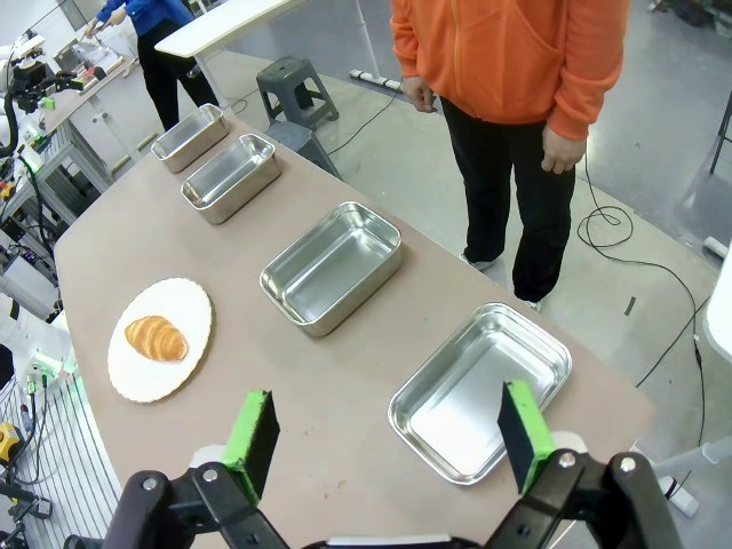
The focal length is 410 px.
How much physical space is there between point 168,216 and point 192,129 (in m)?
0.29

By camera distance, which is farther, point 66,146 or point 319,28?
point 319,28

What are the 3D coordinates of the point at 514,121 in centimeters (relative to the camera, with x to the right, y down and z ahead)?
(28.8, -31.5, 72.7)

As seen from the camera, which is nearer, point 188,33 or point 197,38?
point 197,38

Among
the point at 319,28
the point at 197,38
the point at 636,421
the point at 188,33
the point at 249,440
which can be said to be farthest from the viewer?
the point at 319,28

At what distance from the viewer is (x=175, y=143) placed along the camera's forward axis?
0.92 metres

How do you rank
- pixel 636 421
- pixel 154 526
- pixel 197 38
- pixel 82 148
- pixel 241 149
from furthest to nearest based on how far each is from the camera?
pixel 82 148
pixel 197 38
pixel 241 149
pixel 636 421
pixel 154 526

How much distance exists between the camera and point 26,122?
6.091 feet

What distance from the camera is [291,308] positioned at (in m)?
0.58

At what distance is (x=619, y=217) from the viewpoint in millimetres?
1465

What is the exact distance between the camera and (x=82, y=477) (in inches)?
26.52

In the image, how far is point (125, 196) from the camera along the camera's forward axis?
2.932 ft

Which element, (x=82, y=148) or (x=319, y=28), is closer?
(x=82, y=148)

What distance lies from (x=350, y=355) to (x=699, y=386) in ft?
4.25

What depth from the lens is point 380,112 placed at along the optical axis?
2.27 meters

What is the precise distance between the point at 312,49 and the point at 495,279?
8.356 ft

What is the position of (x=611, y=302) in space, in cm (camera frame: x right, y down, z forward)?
(88.1, 6.8, 130.4)

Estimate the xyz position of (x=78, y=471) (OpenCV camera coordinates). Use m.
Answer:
(-0.634, 0.415, 0.683)

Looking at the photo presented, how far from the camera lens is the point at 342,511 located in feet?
1.37

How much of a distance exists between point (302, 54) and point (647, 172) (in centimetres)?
267.2

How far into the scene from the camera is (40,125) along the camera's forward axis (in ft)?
6.30

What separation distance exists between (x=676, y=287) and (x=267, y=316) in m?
1.47

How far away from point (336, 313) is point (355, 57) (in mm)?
2744
